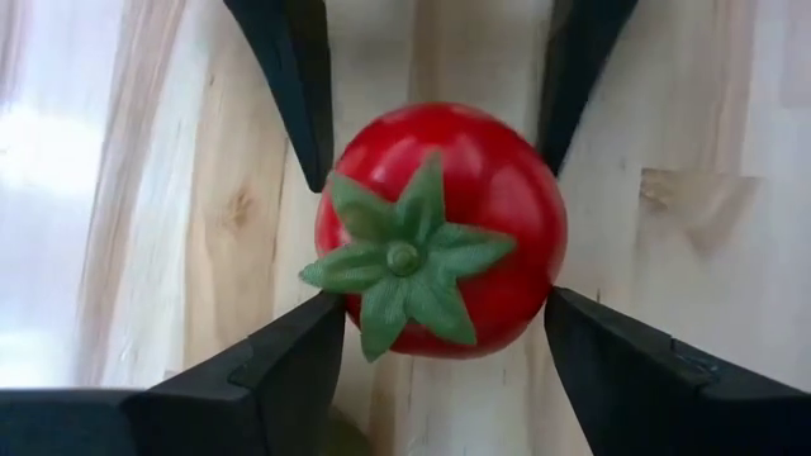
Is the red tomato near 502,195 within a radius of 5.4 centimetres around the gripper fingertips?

yes

